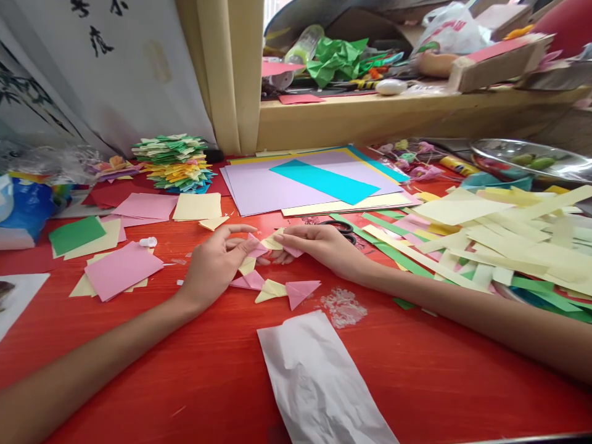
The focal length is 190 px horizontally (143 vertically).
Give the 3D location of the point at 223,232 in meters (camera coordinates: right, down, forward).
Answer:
(-0.080, 0.015, 0.204)

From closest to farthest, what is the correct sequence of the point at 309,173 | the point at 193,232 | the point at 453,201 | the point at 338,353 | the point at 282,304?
the point at 338,353 < the point at 282,304 < the point at 193,232 < the point at 453,201 < the point at 309,173

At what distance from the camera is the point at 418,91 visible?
1.611 ft

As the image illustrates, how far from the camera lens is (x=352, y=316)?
221 mm

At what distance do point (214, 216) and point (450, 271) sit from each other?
329 millimetres

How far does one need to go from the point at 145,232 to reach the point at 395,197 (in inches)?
16.80

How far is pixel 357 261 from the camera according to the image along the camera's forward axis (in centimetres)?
21.9

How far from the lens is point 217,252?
0.610 ft

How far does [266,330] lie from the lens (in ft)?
0.604

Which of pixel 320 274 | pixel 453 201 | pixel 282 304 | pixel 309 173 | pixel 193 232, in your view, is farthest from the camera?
pixel 309 173

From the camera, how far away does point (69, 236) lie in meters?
0.230

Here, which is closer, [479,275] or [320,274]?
[320,274]

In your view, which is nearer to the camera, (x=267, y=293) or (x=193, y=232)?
(x=267, y=293)

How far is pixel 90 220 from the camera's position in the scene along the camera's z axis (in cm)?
25.7

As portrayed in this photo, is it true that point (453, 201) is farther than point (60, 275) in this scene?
Yes

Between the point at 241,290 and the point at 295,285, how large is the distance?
0.064 metres

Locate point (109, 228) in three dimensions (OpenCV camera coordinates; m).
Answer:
(-0.295, 0.013, 0.250)

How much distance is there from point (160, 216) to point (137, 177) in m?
0.166

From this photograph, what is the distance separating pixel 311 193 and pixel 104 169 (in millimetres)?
430

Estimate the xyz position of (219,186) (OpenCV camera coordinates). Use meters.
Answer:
(-0.154, -0.096, 0.372)

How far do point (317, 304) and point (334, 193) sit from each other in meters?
0.253

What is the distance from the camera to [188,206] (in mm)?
310

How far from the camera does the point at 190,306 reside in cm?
16.0
